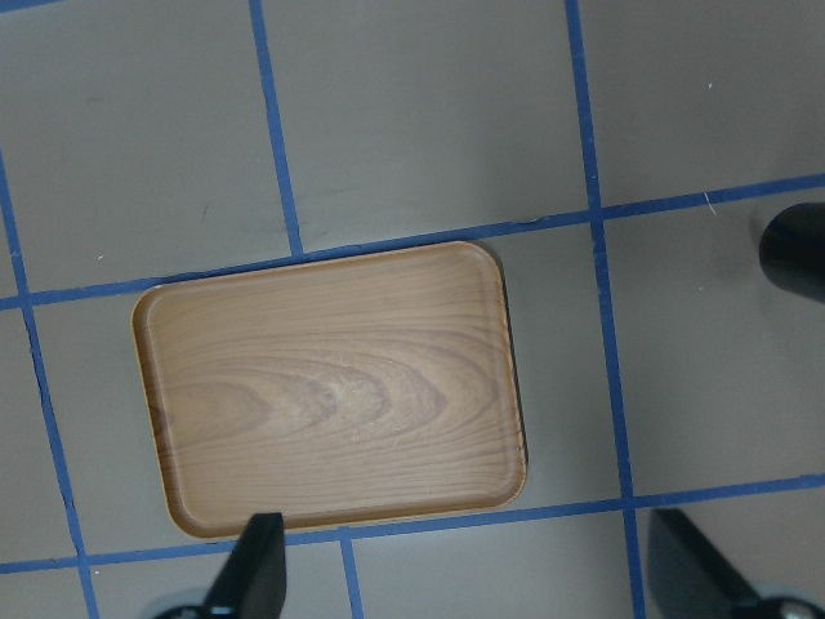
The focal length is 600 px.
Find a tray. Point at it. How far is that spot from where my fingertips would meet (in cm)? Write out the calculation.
Where the fingertips would meet: at (462, 525), depth ~ 16.0 cm
Tray: at (337, 392), depth ~ 50.1 cm
Ahead = object depth - fingertip depth = 50.1 - 16.0 = 34.1 cm
Right of the fingertips ~ -8.0 cm
Down from the fingertips ~ 1.2 cm
Total distance = sqrt(ahead**2 + right**2 + down**2) = sqrt(34.1**2 + (-8.0)**2 + 1.2**2) = 35.0 cm
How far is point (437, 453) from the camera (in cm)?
50.1
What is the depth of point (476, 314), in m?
0.484
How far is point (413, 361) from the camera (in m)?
0.493
